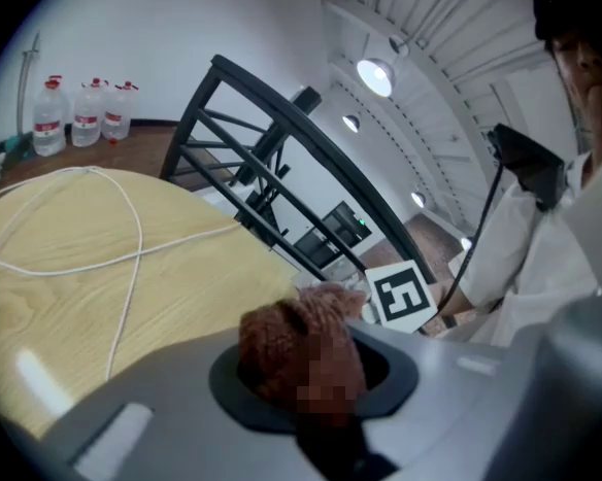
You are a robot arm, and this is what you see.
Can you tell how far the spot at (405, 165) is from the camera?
3.35 meters.
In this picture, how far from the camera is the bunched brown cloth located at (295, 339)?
0.07 meters.
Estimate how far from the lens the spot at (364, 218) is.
3.87 meters.
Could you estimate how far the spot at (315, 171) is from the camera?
3.42 meters.
